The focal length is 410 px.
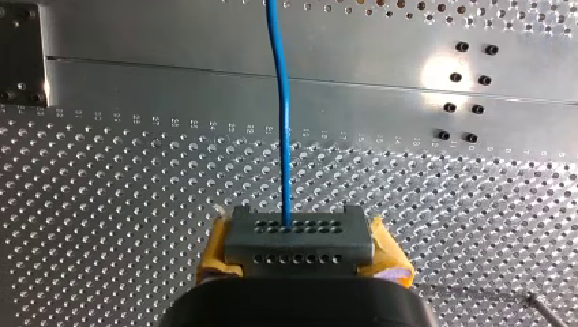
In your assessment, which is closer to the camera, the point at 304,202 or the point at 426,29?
the point at 426,29

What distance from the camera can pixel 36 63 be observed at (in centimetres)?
41.3

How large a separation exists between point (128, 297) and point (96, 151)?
18.3cm

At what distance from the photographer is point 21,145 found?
443mm

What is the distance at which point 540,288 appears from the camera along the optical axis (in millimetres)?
500

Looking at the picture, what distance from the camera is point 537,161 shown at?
45.0cm

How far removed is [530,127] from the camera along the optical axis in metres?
0.439

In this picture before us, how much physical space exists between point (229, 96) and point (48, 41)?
7.33 inches

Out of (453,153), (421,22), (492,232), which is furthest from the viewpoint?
(492,232)

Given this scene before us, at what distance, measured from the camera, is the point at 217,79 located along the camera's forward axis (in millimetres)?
422

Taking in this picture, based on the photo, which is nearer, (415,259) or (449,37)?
(449,37)

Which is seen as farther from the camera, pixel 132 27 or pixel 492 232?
pixel 492 232

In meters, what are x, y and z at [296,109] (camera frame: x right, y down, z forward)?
(0.006, -0.069, 0.432)

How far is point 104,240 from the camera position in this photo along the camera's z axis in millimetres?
480

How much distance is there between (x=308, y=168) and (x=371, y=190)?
0.075 metres

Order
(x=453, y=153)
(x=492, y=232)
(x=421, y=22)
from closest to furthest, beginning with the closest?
(x=421, y=22), (x=453, y=153), (x=492, y=232)

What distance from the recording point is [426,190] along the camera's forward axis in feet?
1.509

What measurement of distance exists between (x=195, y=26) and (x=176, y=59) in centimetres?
3.8

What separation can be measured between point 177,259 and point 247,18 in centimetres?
28.2

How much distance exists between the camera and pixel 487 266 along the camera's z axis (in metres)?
0.490

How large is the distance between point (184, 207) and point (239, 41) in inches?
7.59

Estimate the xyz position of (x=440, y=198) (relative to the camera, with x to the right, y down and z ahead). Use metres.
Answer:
(0.169, 0.026, 0.464)

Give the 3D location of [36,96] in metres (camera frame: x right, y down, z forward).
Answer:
(-0.261, -0.081, 0.422)
